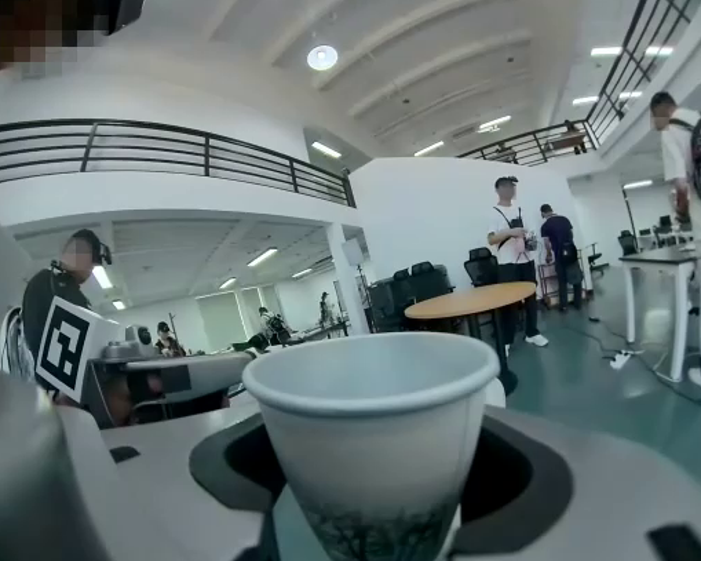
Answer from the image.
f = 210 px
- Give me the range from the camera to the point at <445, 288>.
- 289.8 centimeters from the camera.
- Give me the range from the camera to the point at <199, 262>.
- 432.4 centimeters from the camera.
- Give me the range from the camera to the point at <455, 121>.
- 585.7 centimeters from the camera.
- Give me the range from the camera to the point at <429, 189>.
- 356.2 centimeters from the camera.
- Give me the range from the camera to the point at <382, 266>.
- 436.3 centimeters from the camera.
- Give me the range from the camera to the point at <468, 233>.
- 320.6 centimeters from the camera.
